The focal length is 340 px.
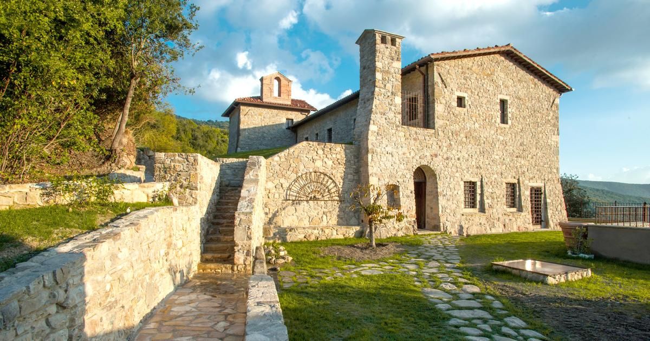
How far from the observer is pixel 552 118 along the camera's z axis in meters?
18.1

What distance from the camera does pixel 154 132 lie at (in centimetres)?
2619

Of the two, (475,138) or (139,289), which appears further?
(475,138)

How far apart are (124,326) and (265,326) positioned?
1.72 metres

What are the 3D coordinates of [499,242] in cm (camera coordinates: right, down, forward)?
(632, 262, 1223)

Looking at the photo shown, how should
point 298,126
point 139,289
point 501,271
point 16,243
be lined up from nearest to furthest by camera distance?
point 16,243
point 139,289
point 501,271
point 298,126

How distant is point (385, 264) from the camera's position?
27.8 ft

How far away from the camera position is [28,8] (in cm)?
724

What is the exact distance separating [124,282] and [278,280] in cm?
338

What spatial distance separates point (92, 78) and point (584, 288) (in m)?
13.6

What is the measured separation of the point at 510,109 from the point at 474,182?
4547 millimetres

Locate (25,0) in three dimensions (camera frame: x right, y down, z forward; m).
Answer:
(-6.43, -3.65, 7.24)

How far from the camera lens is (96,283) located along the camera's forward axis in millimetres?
3338

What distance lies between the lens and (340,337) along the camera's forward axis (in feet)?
14.0

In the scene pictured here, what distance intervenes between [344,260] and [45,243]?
644 centimetres

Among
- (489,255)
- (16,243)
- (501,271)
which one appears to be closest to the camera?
(16,243)

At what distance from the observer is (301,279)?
6.92m

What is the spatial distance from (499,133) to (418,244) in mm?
8366

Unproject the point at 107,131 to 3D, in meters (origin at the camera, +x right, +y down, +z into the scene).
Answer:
(-10.44, -1.89, 16.19)

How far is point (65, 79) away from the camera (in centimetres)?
816

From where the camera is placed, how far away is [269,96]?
24.0 m

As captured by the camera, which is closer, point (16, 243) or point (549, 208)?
point (16, 243)
